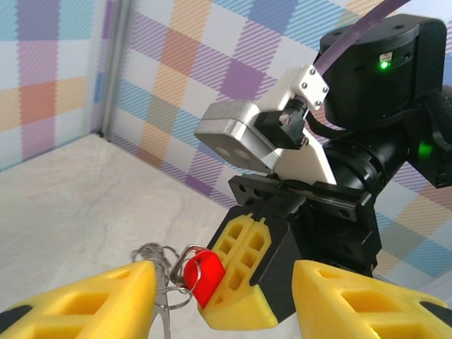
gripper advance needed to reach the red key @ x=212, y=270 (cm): 5
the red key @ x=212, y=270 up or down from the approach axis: down
